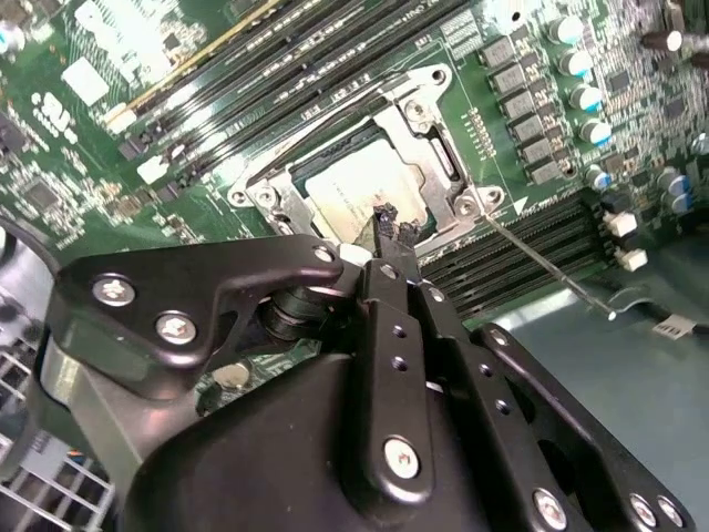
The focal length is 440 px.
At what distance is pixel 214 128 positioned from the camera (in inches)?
6.70

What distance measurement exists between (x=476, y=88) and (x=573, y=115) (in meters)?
0.041

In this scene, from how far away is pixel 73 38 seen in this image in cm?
15.6

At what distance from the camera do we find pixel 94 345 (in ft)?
0.219

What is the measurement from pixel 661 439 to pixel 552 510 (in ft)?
0.377

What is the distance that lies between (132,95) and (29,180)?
6.3 centimetres

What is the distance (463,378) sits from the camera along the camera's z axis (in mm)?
92

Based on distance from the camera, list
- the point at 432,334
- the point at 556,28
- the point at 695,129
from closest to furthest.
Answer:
the point at 432,334, the point at 556,28, the point at 695,129

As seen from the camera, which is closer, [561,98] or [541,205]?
[561,98]

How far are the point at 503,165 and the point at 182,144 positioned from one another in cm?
13.0

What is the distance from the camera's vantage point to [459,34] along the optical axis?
6.13 inches

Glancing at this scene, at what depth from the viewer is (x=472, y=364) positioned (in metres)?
0.096

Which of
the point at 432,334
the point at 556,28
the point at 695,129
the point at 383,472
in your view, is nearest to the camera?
the point at 383,472

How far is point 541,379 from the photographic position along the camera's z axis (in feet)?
0.359

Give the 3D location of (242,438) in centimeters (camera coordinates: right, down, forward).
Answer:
(-1.6, 2.5, 6.3)

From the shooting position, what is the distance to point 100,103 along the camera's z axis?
168 mm

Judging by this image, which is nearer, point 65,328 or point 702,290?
point 65,328

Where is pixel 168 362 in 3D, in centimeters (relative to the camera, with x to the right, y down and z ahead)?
(-2.8, 1.5, 6.6)

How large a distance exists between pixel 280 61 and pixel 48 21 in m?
0.083

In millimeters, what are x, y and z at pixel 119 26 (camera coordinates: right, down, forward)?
(-83, -84, 154)

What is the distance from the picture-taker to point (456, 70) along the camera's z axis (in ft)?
0.531

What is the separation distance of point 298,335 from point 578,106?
0.439 ft

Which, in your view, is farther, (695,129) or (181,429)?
(695,129)
